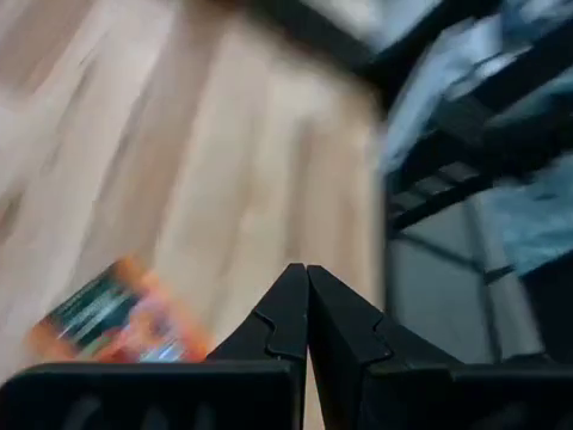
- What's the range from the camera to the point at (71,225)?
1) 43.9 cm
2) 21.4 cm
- 2)
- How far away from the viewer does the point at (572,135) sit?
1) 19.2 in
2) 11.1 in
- 1)
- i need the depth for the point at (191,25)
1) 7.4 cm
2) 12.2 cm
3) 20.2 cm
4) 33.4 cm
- 4)
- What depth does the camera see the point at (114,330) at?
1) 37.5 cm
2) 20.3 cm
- 2)
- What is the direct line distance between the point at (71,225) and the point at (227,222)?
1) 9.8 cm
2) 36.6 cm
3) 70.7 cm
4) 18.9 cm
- 1)
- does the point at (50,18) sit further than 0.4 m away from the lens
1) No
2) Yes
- 1)
